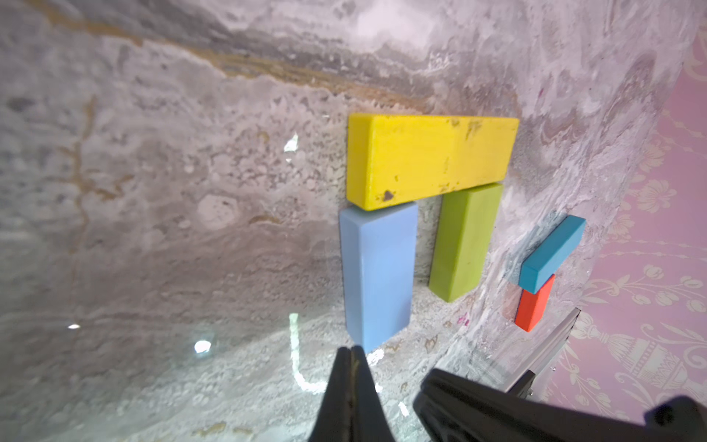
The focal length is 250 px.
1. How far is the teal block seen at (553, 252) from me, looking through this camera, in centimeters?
23 centimeters
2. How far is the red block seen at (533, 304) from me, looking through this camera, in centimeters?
25 centimeters
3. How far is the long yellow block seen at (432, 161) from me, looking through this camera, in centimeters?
9 centimeters
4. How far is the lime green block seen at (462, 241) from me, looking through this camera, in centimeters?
12 centimeters
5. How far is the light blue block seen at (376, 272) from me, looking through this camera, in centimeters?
10 centimeters
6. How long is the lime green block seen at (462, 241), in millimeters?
61 millimeters
